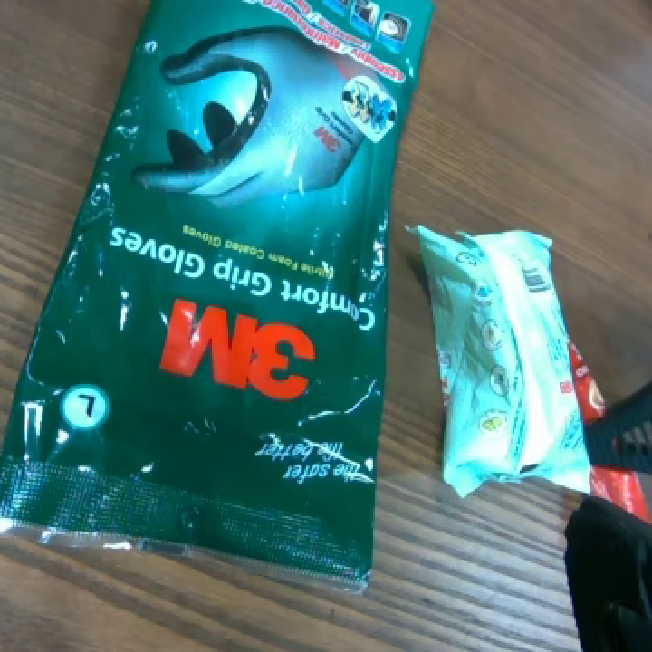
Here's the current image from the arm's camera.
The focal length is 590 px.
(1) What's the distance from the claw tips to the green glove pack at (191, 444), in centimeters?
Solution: approx. 12 centimetres
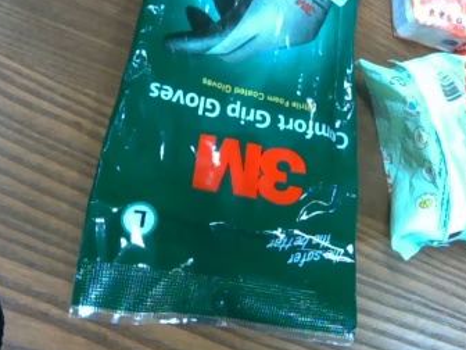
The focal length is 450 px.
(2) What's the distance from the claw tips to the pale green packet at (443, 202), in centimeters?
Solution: approx. 18 centimetres
